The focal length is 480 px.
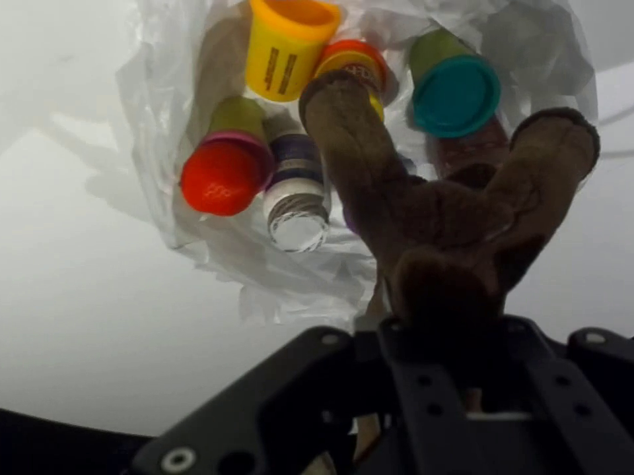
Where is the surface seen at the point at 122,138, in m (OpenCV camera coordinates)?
(-0.141, -0.072, 0.362)

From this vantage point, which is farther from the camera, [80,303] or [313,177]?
[80,303]

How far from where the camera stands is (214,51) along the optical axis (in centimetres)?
30.8

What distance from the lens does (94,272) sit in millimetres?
475

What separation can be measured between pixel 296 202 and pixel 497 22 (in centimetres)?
15.6

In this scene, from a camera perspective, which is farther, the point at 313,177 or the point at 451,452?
the point at 313,177

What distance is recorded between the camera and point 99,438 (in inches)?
30.75

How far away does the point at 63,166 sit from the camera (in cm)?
38.0

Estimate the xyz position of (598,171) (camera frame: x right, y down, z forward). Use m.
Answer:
(0.237, -0.055, 0.397)

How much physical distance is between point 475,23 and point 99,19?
0.737 feet

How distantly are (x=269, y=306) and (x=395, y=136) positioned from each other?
16.3cm

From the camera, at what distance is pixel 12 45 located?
1.021 ft

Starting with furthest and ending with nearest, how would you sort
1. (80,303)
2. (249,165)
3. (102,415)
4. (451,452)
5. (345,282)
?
(102,415) > (80,303) > (345,282) > (249,165) > (451,452)

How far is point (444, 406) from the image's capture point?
0.089m

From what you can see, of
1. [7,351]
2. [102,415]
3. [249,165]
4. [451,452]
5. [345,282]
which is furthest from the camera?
[102,415]

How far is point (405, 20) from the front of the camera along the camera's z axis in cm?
29.5

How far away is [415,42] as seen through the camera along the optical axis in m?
0.306

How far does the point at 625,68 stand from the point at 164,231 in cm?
33.4

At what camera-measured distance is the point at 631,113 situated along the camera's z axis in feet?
1.168

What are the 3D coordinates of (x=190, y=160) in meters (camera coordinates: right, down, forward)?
(-0.073, -0.045, 0.286)

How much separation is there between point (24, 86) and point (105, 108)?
0.163ft

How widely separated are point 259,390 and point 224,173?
19.7 centimetres
